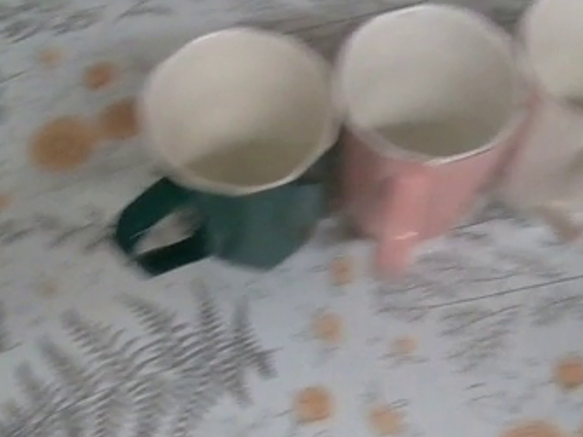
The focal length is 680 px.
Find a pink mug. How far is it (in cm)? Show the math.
Pixel: (427, 80)
Edges: (423, 6), (439, 234)
Span in pixels = √((439 - 423)² + (234 - 6)²) = 229 px
True span ≈ 11.4 cm
Distance = focal length · true span / span in pixels = 680 · 11.4 / 229 = 33.9 cm
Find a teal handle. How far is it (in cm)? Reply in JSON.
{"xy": [162, 198], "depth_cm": 28.5}
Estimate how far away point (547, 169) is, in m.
0.326
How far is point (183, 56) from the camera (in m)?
0.295
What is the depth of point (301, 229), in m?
0.338
